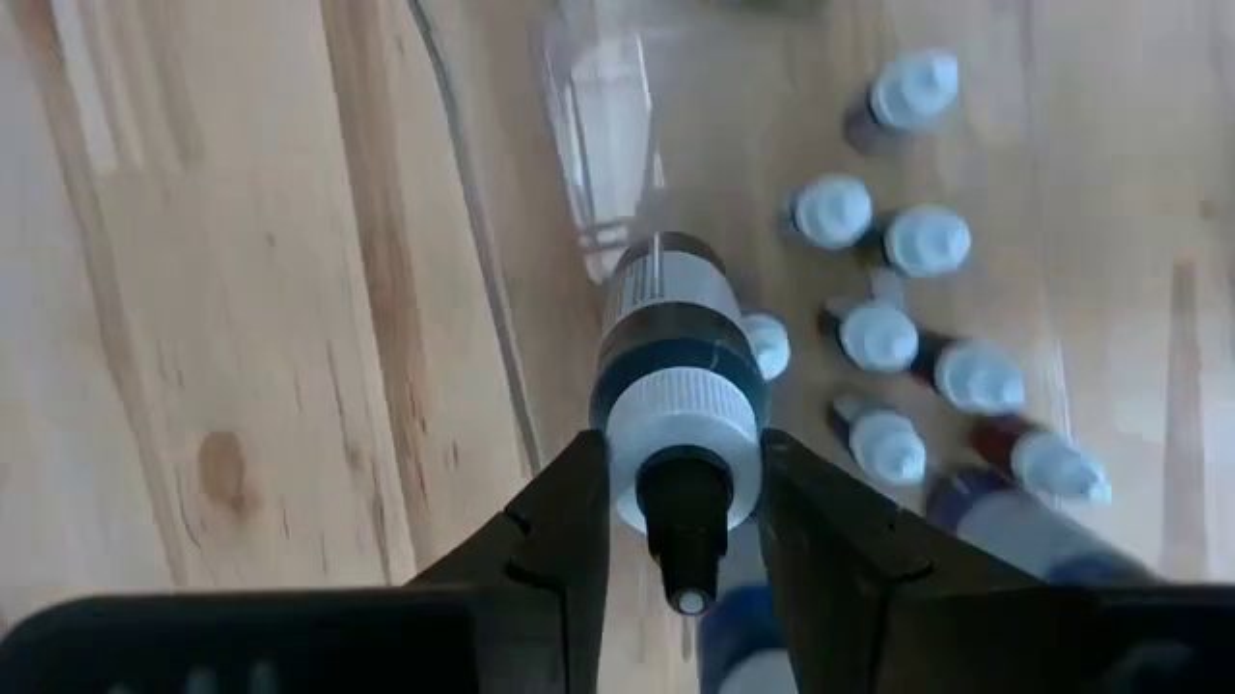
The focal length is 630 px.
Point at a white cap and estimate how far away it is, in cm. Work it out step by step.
Location: (929, 240)
Endpoints: (922, 207), (933, 274)
Apparent size = sqrt((933 - 922)**2 + (274 - 207)**2) = 68 px
Actual size ~ 1.8 cm
Depth = focal length * actual size / apparent size = 630 * 1.8 / 68 = 16.7 cm
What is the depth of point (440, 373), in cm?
21.8
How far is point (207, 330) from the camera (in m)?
0.218
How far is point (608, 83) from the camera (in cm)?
20.0
